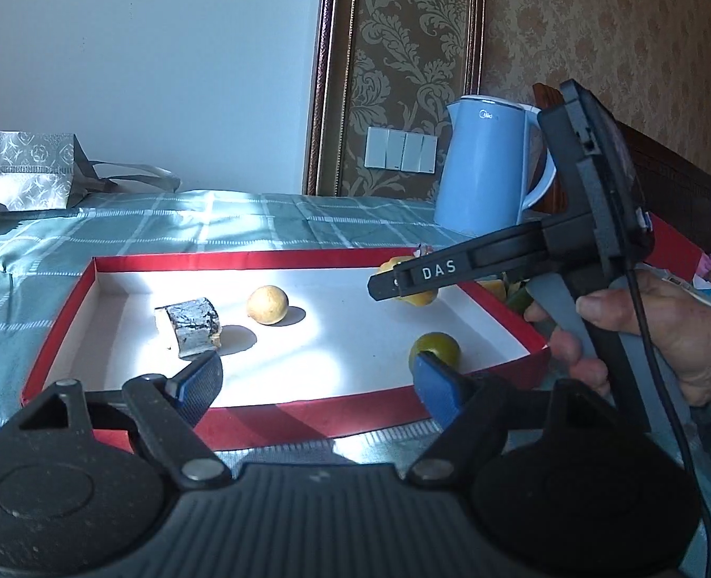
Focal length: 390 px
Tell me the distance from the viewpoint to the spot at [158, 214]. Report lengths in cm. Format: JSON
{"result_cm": 51}
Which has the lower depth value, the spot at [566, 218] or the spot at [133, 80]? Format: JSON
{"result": "spot at [566, 218]"}
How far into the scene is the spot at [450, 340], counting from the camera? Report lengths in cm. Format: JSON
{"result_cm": 25}
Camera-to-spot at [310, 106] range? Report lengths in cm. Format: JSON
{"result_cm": 73}
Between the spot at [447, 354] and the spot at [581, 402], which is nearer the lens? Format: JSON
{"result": "spot at [581, 402]"}
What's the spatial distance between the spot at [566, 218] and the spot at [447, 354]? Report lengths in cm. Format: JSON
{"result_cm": 11}
